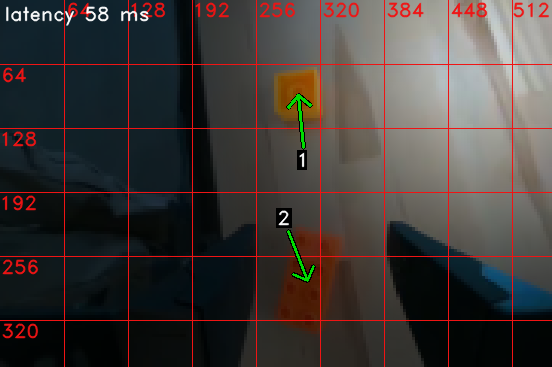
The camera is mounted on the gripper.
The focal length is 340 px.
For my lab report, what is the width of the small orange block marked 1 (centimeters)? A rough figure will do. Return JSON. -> {"value_cm": 3}
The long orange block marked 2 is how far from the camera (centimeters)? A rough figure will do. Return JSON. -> {"value_cm": 22}
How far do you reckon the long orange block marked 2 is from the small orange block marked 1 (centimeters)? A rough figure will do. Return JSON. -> {"value_cm": 13}
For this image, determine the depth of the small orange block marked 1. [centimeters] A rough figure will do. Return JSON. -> {"value_cm": 24}
